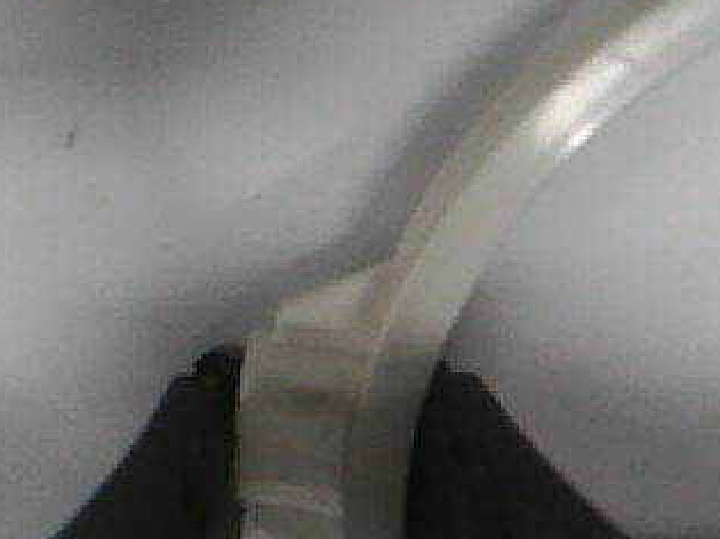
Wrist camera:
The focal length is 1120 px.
I'm trying to figure out if the point at (x=371, y=99) or the point at (x=641, y=480) is closer to the camera. Which?
[a] the point at (x=641, y=480) [b] the point at (x=371, y=99)
Answer:
[b] the point at (x=371, y=99)
What distance separates the point at (x=268, y=39) from the camera?
[a] 20.3 cm [b] 8.0 cm [c] 12.7 cm [d] 5.0 cm
Answer:
[c] 12.7 cm
what is distance of the point at (x=42, y=505) to the camera
[a] 13.3 cm [b] 8.2 cm
Answer:
[a] 13.3 cm
Say the depth of the point at (x=149, y=92).
[a] 3.0 cm [b] 6.1 cm [c] 12.5 cm
Answer:
[c] 12.5 cm
Give the depth of the point at (x=595, y=350) relative to the camera.
[a] 2.2 cm [b] 14.7 cm [c] 7.8 cm [d] 4.2 cm
Answer:
[b] 14.7 cm
How much distance separates the camera from the point at (x=364, y=220)?
[a] 8.5 cm [b] 5.4 cm [c] 3.4 cm [d] 13.5 cm
Answer:
[d] 13.5 cm
